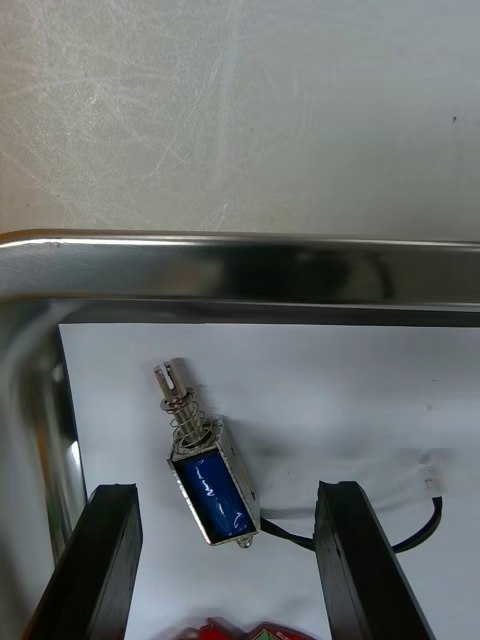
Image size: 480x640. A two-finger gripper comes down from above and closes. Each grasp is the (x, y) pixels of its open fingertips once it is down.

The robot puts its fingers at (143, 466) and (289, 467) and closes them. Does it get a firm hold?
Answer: Yes

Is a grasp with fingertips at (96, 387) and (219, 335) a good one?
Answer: No

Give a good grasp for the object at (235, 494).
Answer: [[149, 474], [273, 435]]

